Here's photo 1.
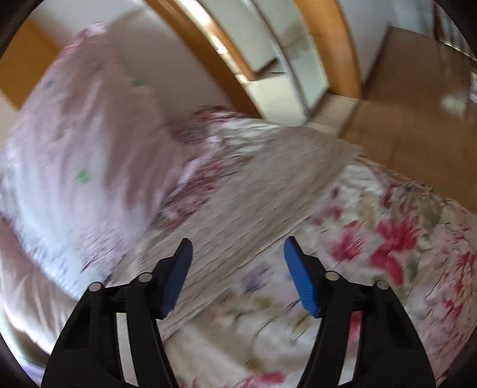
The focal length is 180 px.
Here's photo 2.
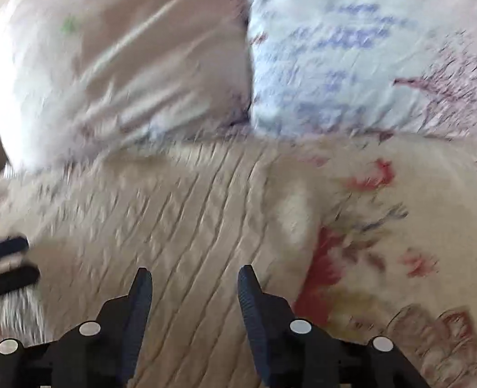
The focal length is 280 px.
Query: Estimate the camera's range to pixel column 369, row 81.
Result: about 21.6 cm
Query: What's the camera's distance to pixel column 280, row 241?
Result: about 14.9 cm
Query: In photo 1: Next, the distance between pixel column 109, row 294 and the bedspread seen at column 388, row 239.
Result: about 16.5 cm
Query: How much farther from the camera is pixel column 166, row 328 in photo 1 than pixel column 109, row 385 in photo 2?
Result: 9.2 cm
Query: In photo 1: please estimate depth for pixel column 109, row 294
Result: about 6.2 cm
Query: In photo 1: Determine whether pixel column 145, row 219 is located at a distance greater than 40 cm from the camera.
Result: nope
